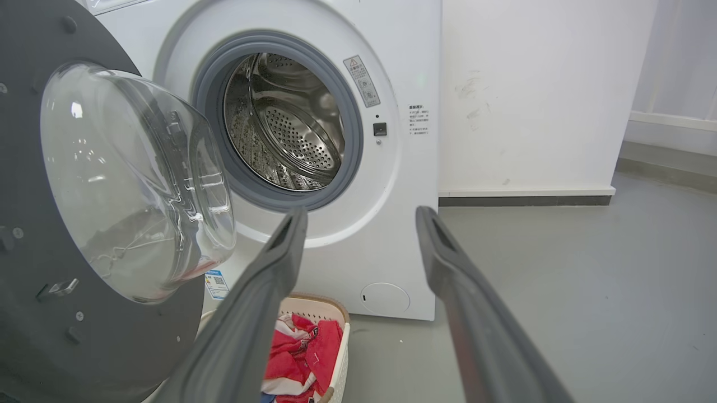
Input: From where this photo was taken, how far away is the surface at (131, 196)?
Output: 27.5 cm
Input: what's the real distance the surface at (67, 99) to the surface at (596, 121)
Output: 127.6 cm
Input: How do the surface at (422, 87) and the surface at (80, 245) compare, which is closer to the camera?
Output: The surface at (80, 245)
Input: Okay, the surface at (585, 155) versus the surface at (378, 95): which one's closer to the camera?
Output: The surface at (378, 95)
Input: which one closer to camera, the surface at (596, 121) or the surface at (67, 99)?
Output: The surface at (67, 99)
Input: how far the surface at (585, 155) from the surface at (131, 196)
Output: 125.6 cm
